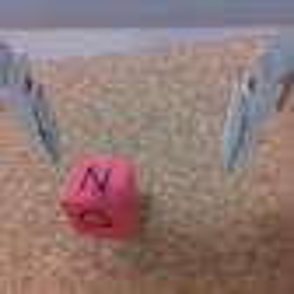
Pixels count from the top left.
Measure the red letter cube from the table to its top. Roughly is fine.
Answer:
35mm.
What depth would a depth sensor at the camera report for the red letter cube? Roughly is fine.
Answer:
212mm.
